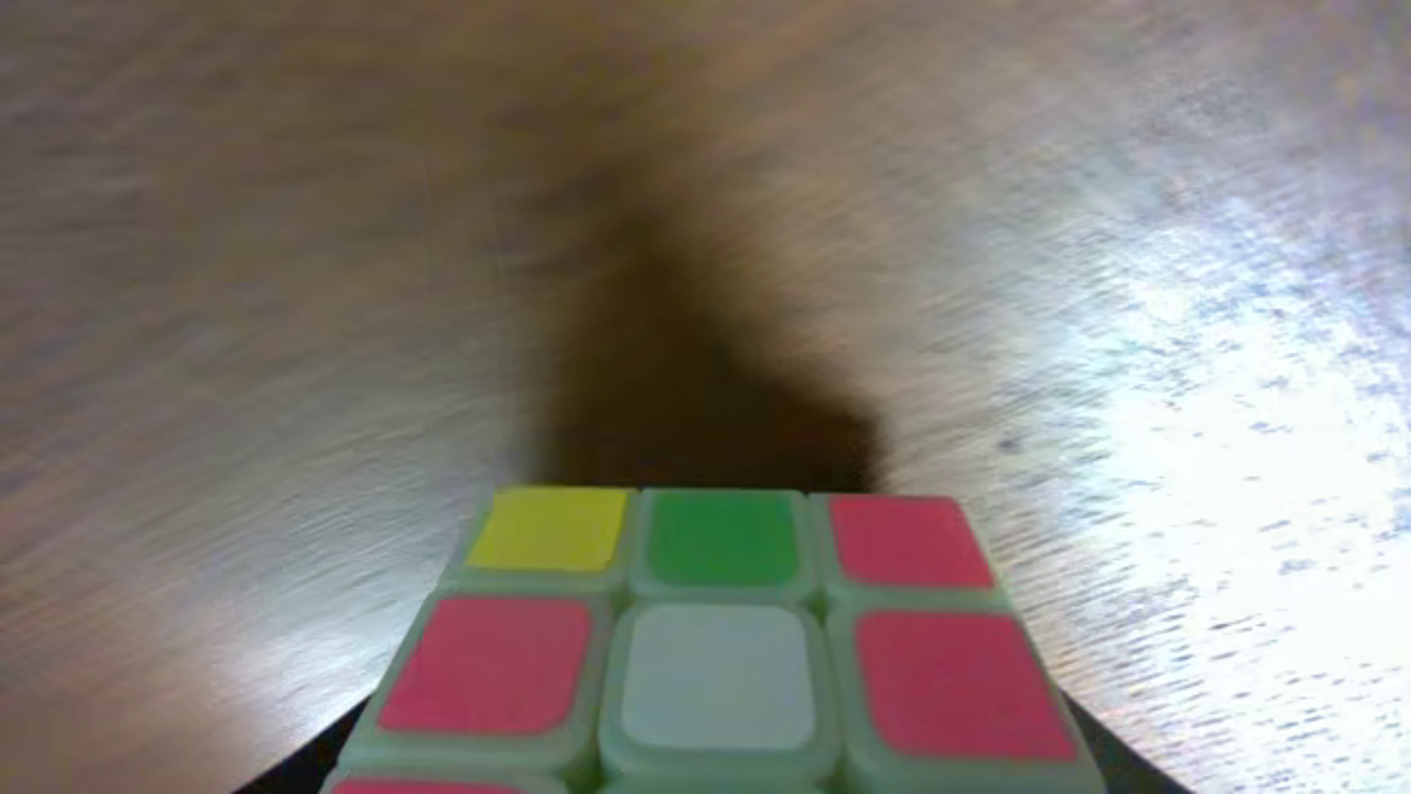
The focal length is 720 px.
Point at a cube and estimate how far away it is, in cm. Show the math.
Pixel: (717, 695)
Edges: (605, 695), (832, 695)
Size in the image = 832 - 605 = 227 px
True size: about 1.9 cm
Distance = focal length * true size / size in the image = 720 * 1.9 / 227 = 6.0 cm
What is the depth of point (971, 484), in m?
0.095
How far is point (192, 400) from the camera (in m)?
0.095
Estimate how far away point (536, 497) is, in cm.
8.2
